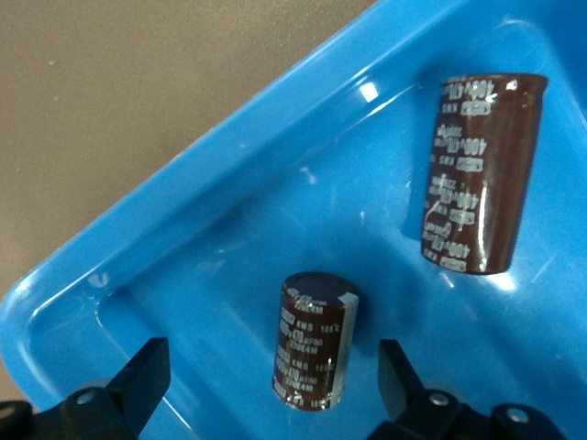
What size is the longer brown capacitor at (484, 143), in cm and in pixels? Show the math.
Real size ≈ 6.1 cm
Edges: (462, 273), (496, 73)
Size in pixels = sqrt((496 - 462)^2 + (273 - 73)^2) = 203 px
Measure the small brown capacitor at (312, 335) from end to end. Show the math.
Real size ≈ 5.4 cm
Edges: (300, 409), (324, 272)
Size in pixels = sqrt((324 - 300)^2 + (409 - 272)^2) = 139 px
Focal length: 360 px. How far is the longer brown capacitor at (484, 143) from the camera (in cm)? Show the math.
Depth = focal length * real size / size in pixels = 360 * 6.1 / 203 = 10.8 cm
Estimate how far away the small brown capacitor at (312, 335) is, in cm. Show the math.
Depth = focal length * real size / size in pixels = 360 * 5.4 / 139 = 14.0 cm
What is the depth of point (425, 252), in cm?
12.7
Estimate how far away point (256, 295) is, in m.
0.156
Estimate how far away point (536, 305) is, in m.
0.144
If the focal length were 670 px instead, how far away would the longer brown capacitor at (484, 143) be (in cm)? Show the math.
Depth = focal length * real size / size in pixels = 670 * 6.1 / 203 = 20.1 cm
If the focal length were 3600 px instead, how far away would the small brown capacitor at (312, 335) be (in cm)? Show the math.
Depth = focal length * real size / size in pixels = 3600 * 5.4 / 139 = 139.9 cm
